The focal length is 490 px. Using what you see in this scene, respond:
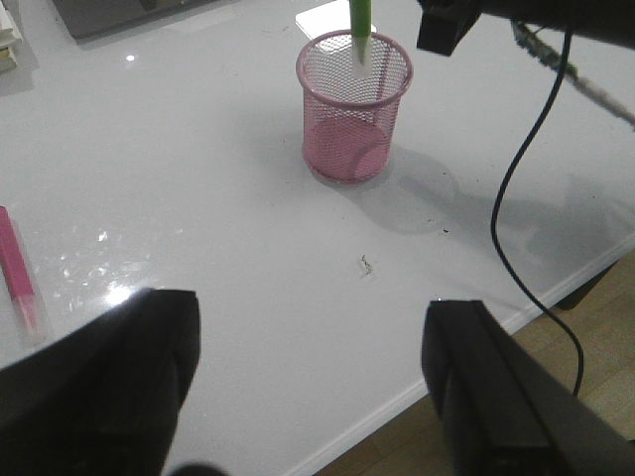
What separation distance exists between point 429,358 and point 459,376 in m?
0.02

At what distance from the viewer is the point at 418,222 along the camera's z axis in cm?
41.1

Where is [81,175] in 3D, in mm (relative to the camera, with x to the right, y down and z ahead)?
(-210, -36, 435)

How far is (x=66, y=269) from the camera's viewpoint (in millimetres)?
383

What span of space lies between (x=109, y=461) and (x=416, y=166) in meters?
0.40

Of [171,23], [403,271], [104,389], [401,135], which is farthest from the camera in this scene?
[171,23]

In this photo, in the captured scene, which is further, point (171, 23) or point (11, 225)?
point (171, 23)

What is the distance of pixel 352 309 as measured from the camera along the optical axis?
1.202ft

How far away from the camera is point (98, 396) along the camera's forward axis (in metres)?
0.08

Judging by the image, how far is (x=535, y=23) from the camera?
0.948 feet

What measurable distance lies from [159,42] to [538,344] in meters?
1.03

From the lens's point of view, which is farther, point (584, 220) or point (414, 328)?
point (584, 220)

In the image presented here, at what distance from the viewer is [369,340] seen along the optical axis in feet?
1.16

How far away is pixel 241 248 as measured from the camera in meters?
0.40

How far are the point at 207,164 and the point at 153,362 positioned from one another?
1.222 ft

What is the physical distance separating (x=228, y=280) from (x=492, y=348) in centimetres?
30.7

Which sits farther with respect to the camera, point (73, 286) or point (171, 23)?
point (171, 23)

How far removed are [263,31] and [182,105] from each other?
14.0 centimetres

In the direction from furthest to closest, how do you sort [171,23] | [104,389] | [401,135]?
[171,23] → [401,135] → [104,389]

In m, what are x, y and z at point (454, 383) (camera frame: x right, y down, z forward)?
(0.024, 0.030, 0.087)

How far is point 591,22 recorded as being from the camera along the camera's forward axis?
271 millimetres

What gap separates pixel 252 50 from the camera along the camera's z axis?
0.53 metres

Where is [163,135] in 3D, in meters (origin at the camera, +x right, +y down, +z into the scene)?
(-0.147, -0.076, 0.462)
